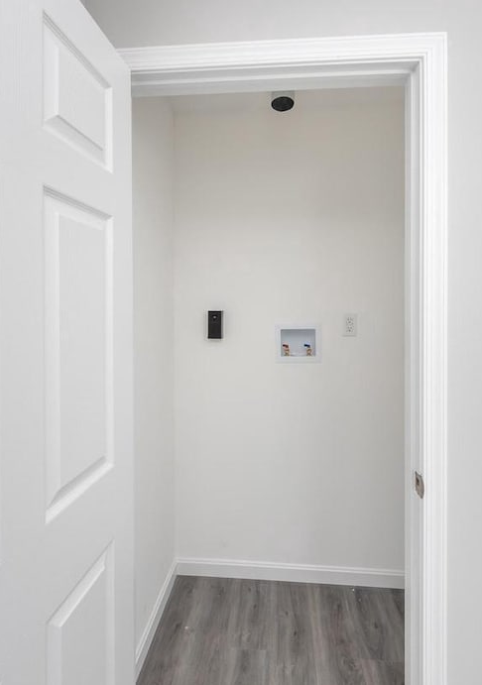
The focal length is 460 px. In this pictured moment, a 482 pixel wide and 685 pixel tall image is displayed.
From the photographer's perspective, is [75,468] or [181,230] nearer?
[75,468]

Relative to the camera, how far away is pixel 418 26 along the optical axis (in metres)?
1.20

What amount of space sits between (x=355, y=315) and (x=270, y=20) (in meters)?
1.45

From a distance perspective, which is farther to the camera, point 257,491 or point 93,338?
point 257,491

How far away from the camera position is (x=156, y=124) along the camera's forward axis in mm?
2112

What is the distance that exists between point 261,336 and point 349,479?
0.89 meters

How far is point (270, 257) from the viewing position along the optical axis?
2.44 metres

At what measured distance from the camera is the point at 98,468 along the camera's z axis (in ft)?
3.47

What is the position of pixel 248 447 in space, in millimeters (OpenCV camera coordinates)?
(42, 565, 2487)

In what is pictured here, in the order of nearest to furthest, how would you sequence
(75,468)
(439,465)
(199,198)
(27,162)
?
1. (27,162)
2. (75,468)
3. (439,465)
4. (199,198)

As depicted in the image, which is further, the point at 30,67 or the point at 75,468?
the point at 75,468

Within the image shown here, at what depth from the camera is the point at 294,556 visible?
8.10 feet

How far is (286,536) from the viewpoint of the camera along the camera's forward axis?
8.11 feet

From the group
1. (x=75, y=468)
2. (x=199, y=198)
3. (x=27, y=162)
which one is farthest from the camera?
(x=199, y=198)

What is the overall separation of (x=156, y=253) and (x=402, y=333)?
1.29 meters

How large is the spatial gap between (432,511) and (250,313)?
1469 mm

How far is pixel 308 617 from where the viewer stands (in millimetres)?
2152

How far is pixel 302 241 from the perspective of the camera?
2414 mm

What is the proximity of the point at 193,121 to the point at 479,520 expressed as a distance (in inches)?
88.4

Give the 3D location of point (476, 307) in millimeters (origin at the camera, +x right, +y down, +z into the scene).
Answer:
(620, -91, 1198)

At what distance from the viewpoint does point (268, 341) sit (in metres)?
2.46

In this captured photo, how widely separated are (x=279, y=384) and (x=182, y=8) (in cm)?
167

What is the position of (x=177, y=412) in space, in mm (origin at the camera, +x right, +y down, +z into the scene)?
(-345, 384, 2538)
